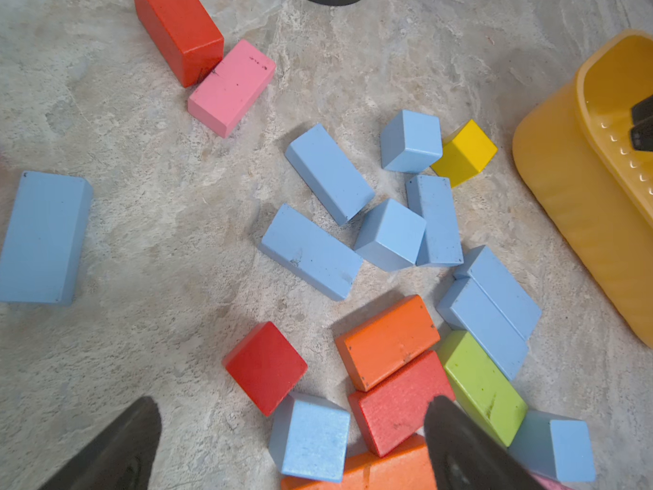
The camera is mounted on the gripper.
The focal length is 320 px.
**vertical offset of the blue cube located at (308, 435) from the tool axis in the end effector's frame?**
down: 6.0 cm

**The gripper needs to line up with the blue cube located at (308, 435); what side-to-side move does that take?**
right: 0.6 cm

**Robot, how far forward along the tool axis is the blue cube located at (308, 435) from your fingertips?**
2.8 cm

